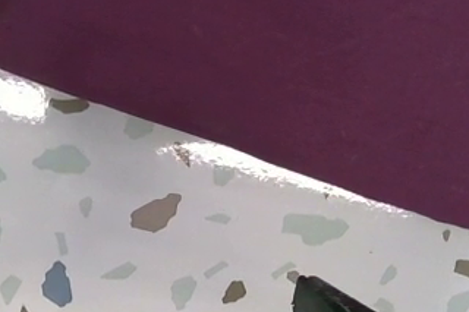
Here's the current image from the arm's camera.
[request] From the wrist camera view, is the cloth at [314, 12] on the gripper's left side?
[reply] No.
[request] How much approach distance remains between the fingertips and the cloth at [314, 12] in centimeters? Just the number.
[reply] 9.3
